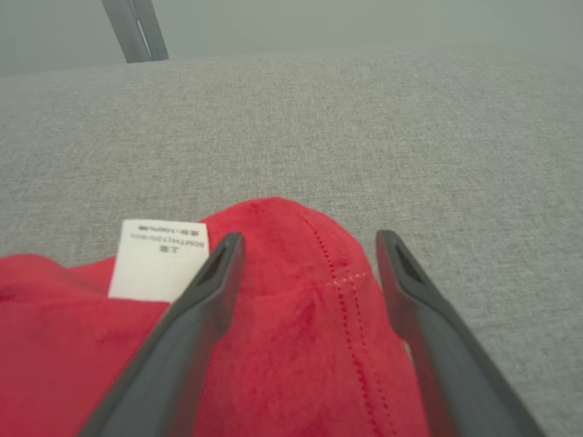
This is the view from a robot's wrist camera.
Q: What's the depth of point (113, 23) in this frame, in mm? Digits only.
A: 493
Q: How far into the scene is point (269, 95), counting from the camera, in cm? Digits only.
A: 21.6
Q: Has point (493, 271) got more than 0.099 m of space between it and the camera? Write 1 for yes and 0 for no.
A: 1
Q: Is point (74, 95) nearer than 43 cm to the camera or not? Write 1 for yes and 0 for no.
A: 1
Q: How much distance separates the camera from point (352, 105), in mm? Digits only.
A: 206
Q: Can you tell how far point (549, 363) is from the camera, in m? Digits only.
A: 0.105
